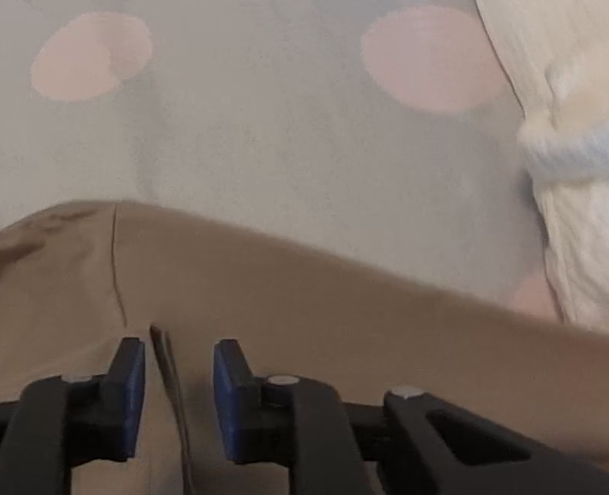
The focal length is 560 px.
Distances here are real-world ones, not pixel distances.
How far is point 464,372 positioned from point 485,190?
0.082 m

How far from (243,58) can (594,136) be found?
0.180m

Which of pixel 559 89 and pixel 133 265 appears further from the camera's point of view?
pixel 133 265

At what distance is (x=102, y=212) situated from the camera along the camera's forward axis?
236 millimetres

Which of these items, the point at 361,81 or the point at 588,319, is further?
the point at 361,81

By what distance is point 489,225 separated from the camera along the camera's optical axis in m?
0.233

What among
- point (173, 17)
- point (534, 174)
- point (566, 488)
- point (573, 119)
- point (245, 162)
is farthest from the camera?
point (173, 17)

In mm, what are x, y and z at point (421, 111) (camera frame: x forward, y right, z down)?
(259, 57, -62)

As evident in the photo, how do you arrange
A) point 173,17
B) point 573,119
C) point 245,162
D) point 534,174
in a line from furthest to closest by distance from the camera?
1. point 173,17
2. point 245,162
3. point 534,174
4. point 573,119

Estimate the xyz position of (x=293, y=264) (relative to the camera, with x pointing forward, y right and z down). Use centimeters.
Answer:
(22.3, -0.4, 0.7)

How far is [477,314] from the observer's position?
20.7cm

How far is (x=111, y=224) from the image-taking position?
0.759 ft

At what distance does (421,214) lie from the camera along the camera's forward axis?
0.237m

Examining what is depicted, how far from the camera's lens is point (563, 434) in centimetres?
18.1

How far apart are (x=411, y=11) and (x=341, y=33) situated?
0.140ft

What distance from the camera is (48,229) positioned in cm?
24.1

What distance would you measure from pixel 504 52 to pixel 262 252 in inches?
6.16

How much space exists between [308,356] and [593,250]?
113 mm

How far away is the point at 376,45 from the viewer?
0.914 ft

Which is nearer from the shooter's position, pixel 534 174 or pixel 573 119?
pixel 573 119

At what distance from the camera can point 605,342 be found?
0.614 ft

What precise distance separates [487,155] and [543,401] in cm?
11.2

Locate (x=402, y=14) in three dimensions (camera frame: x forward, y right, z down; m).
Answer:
(0.287, 0.057, -0.123)
